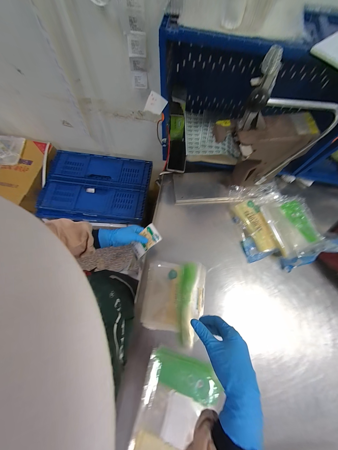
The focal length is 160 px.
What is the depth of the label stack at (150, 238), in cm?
51.8
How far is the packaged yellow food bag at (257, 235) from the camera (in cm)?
63.6
